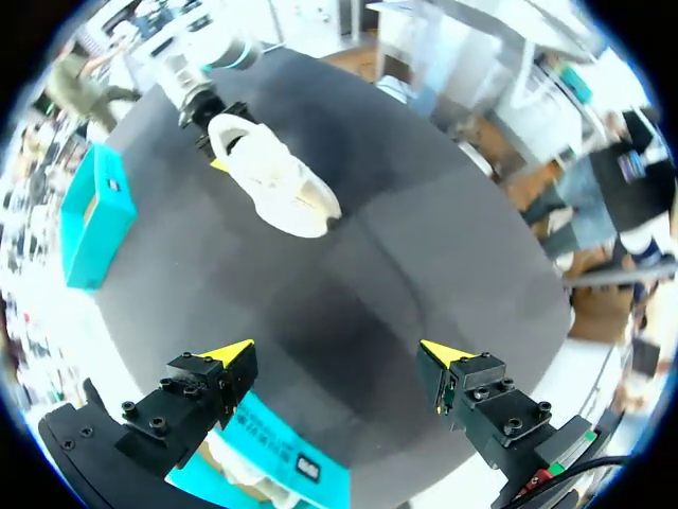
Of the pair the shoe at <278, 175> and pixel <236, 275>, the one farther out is pixel <236, 275>.
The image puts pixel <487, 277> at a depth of 14.1 inches.
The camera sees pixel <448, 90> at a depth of 20.0 inches.
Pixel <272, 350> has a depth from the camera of 13.9 inches.
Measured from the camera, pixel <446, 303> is 14.0 inches away.
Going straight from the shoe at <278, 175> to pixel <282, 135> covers 6.6 inches.
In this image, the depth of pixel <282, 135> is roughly 15.9 inches.
